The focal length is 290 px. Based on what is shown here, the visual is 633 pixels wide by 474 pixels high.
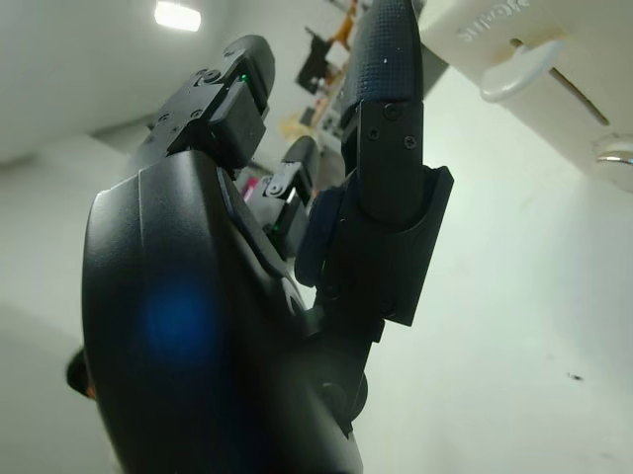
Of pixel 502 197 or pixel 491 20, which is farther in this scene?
pixel 502 197

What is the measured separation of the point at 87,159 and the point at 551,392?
3852mm

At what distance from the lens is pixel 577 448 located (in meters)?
0.142

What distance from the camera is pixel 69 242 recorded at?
8.837 ft

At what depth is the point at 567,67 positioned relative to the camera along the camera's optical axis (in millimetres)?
122

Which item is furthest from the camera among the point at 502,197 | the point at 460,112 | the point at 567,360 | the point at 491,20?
the point at 460,112

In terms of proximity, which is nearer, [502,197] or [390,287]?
[390,287]

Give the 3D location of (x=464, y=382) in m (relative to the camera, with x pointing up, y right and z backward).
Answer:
(-0.116, 0.117, -0.220)

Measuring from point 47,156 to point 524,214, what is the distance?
384.1 cm

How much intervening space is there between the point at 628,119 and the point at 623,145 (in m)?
0.017

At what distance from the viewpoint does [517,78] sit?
0.116m

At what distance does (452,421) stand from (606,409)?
10.0 cm

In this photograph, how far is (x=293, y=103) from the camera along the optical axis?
153.30 inches

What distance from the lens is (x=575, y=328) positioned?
0.172 metres

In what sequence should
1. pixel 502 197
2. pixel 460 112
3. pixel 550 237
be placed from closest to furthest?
pixel 550 237 < pixel 502 197 < pixel 460 112

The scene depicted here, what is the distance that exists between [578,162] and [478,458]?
0.645 feet

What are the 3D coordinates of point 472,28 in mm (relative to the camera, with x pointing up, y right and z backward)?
(92, 75, -133)

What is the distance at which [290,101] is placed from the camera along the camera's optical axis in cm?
389.2

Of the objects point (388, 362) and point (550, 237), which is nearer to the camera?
point (550, 237)

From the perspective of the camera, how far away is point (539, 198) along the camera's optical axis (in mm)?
240

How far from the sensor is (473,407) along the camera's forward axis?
0.205m

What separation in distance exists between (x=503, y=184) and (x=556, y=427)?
0.208m

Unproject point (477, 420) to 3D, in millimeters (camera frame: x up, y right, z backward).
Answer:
(-130, 114, -198)
